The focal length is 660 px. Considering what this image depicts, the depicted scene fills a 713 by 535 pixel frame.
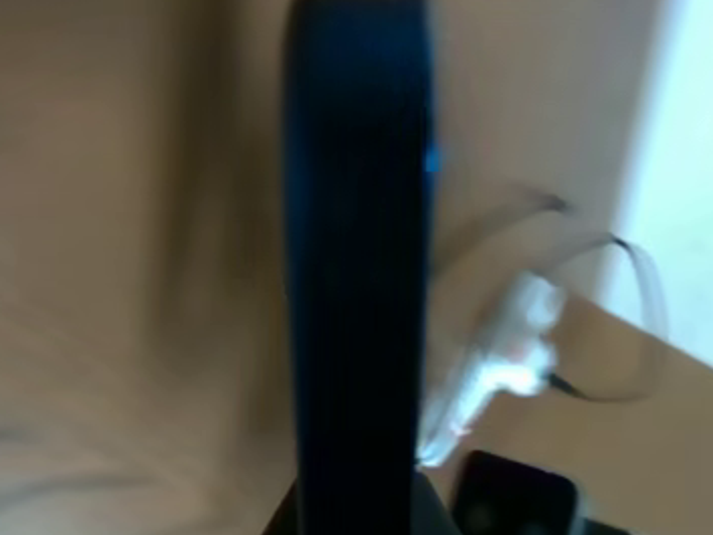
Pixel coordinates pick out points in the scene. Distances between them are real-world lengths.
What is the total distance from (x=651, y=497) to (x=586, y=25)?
70.4 centimetres

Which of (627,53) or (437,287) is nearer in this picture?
(437,287)

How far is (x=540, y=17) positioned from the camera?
37.6cm

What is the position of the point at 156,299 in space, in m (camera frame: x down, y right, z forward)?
(0.012, -0.076, 0.249)

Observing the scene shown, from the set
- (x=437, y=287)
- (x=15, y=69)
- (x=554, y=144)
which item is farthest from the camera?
(x=554, y=144)

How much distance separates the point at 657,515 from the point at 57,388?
86.9 centimetres

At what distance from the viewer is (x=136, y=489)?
301 mm

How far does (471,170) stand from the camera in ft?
1.34

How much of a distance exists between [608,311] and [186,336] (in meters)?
0.91

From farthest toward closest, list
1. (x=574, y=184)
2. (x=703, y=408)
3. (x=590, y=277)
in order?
(x=703, y=408)
(x=590, y=277)
(x=574, y=184)

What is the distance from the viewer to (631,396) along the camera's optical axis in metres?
0.97

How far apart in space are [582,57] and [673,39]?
18.1cm

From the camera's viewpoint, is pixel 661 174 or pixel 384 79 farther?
pixel 661 174

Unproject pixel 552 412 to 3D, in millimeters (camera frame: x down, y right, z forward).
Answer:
(220, 297, 983)

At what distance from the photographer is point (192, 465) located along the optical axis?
0.33 metres

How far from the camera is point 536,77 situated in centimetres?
41.2

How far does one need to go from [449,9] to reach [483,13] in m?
0.03

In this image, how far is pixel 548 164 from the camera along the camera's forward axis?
51.0 cm

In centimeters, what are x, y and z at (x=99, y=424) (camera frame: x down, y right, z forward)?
(6.2, -10.1, 26.0)

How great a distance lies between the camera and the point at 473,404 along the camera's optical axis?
1.945 feet

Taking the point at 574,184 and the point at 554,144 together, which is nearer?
the point at 554,144

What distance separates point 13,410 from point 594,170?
545 mm

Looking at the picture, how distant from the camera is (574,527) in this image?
0.23 m
